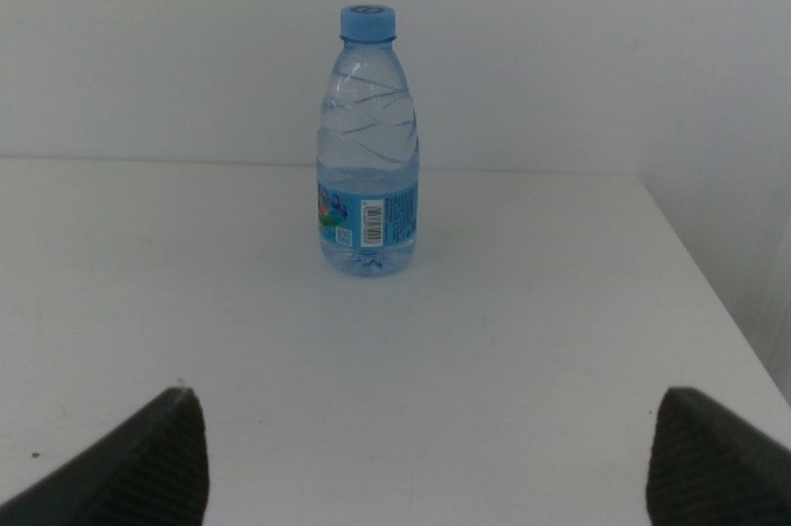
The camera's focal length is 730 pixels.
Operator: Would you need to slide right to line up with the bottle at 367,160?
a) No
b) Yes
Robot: a
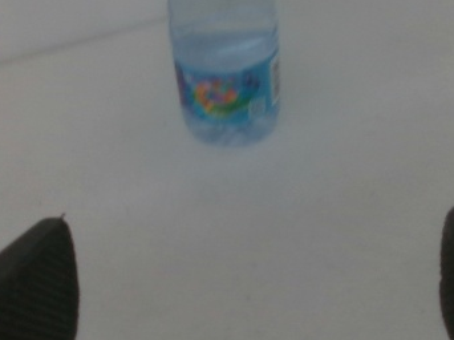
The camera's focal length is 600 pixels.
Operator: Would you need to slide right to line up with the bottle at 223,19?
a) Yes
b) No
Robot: b
